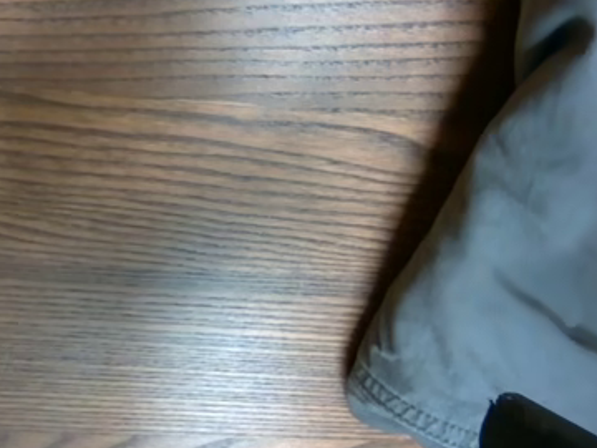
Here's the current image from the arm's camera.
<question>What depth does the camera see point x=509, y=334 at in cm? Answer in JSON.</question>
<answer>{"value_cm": 27.1}</answer>
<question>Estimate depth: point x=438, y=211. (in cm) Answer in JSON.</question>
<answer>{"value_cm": 24.5}</answer>
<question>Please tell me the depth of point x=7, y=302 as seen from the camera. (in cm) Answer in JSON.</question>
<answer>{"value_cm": 22.1}</answer>
